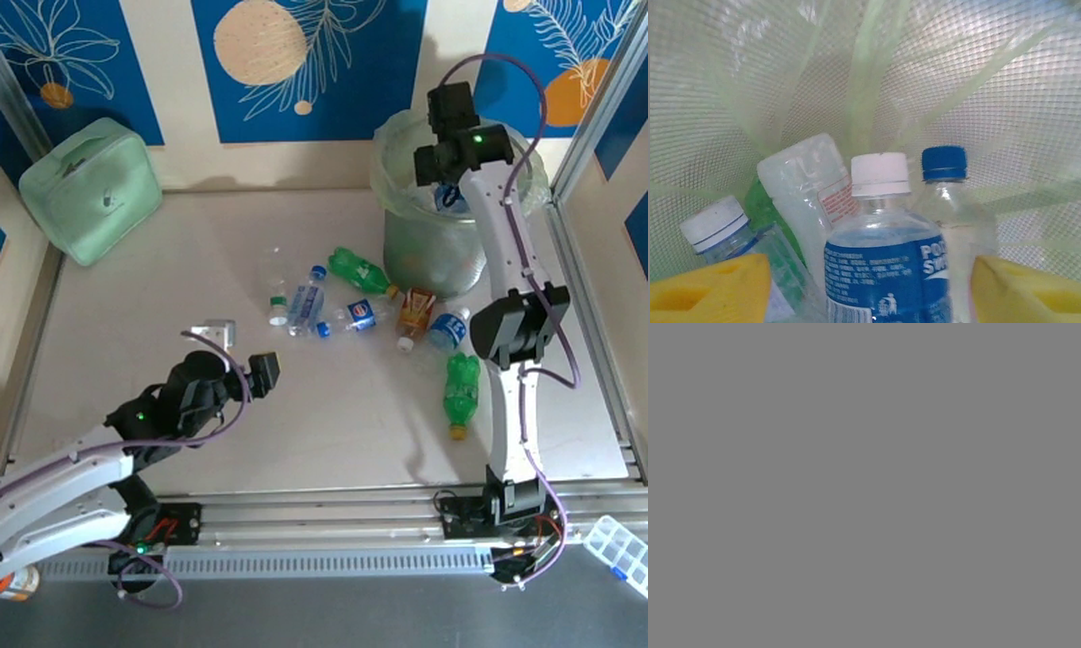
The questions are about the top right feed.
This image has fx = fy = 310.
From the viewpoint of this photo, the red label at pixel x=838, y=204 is 18.8 cm away.
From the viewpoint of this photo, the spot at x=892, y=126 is 22.5 cm away.
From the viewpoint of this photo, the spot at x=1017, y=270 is 8.0 cm away.
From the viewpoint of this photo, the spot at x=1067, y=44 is 11.8 cm away.
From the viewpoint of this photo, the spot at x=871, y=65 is 15.8 cm away.
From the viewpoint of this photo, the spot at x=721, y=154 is 17.2 cm away.
